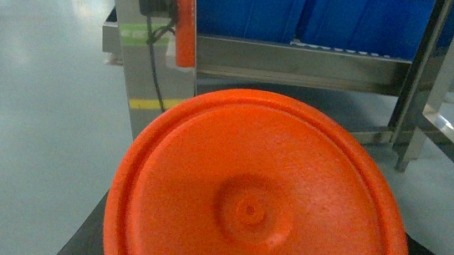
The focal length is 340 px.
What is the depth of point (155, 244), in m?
0.061
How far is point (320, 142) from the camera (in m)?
0.066
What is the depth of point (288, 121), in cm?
6.6
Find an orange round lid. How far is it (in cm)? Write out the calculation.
Pixel: (242, 189)
Endpoints: (111, 188), (388, 188)
Size in the image = 388 - 111 = 277 px
True size: about 5.4 cm
Depth = focal length * true size / size in the image = 340 * 5.4 / 277 = 6.6 cm
